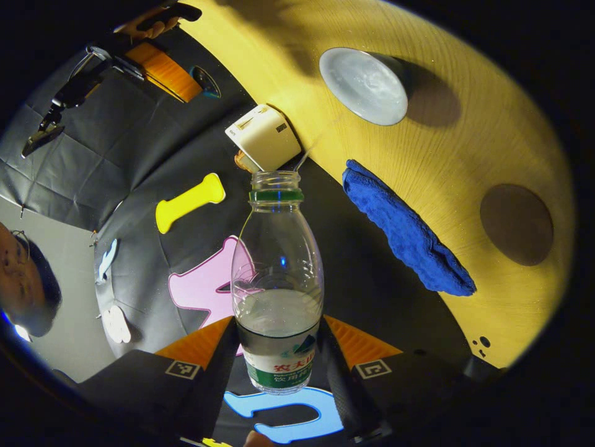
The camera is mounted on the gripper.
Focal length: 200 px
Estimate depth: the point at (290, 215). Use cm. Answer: 10.2 cm
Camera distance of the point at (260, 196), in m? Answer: 0.099 m
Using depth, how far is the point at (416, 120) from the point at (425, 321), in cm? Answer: 45.6 cm
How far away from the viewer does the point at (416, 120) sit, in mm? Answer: 127 mm
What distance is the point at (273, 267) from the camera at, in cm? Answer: 9.5 cm
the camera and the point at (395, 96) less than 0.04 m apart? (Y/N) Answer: N
